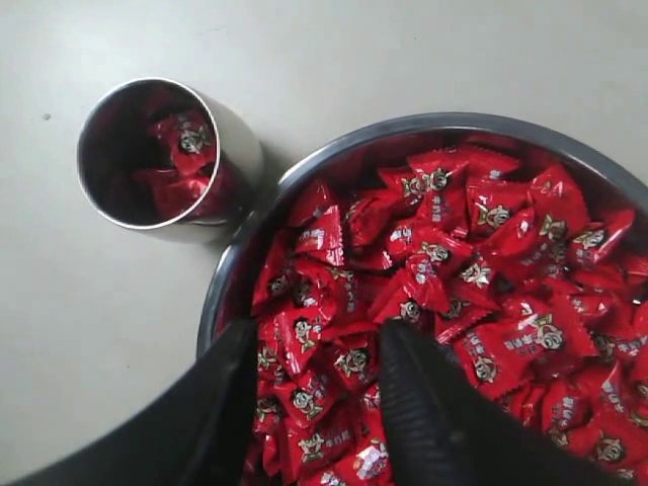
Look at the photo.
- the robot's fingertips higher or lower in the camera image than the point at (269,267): lower
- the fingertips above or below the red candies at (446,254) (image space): below
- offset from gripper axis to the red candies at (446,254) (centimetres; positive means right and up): (5.9, -2.3)
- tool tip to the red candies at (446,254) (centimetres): 12.5
